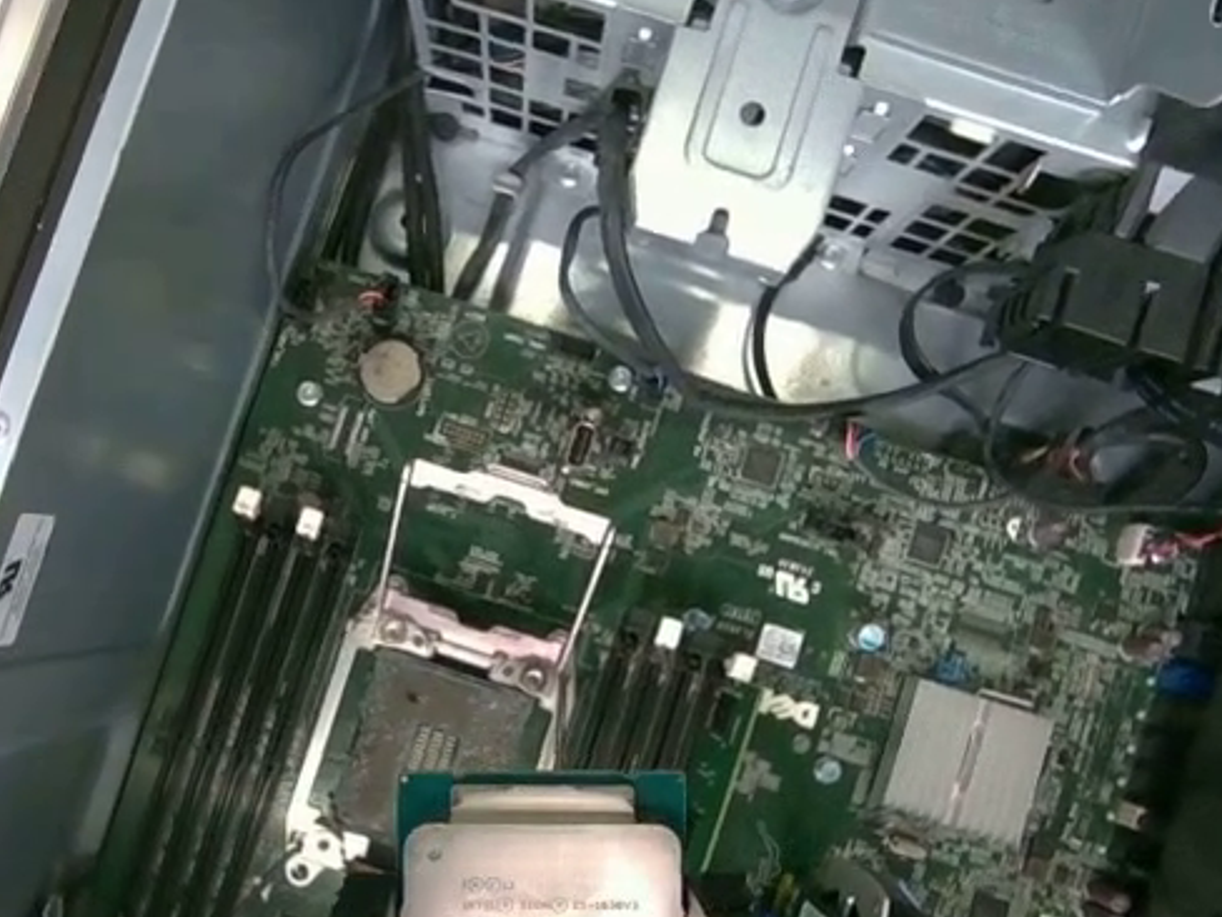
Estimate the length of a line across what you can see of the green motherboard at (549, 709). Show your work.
Actual span ≈ 30.0 cm
Edge pixels: (187, 602), (1094, 871)
Apparent span = √((1094 - 187)² + (871 - 602)²) = 946 px
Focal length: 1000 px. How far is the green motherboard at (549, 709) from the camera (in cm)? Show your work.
Depth = focal length · actual span / apparent span = 1000 · 30.0 / 946 = 31.7 cm
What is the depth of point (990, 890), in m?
0.310
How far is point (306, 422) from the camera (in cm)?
32.4
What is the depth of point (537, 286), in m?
0.339
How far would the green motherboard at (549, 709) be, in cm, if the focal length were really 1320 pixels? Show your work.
Depth = focal length · actual span / apparent span = 1320 · 30.0 / 946 = 41.9 cm
